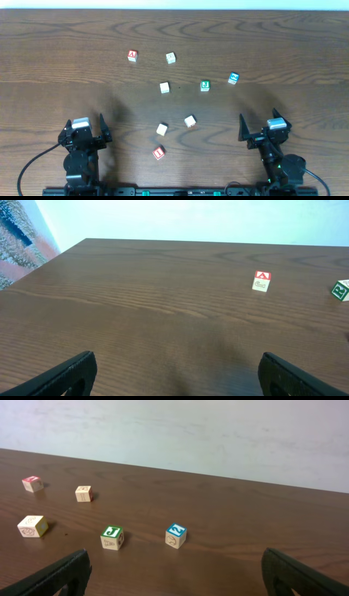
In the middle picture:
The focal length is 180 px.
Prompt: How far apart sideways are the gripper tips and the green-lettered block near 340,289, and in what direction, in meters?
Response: right by 0.313

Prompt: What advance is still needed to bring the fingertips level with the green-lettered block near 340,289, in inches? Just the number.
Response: 9.3

